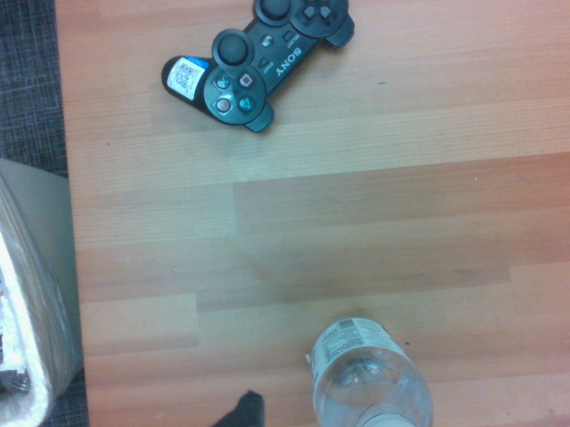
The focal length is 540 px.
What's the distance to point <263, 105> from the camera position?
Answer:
Somewhere near 0.402 m.
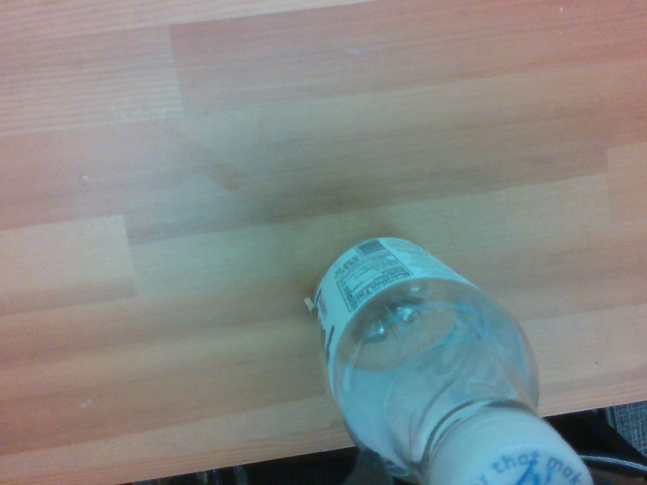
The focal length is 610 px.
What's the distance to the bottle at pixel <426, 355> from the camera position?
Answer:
Somewhere near 0.173 m.
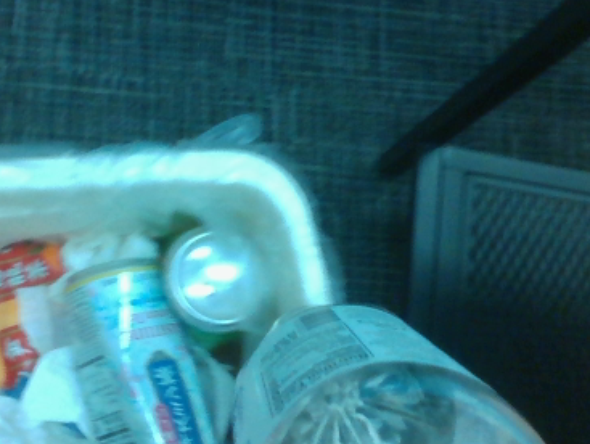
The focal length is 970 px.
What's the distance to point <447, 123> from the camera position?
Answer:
Somewhere near 0.681 m.
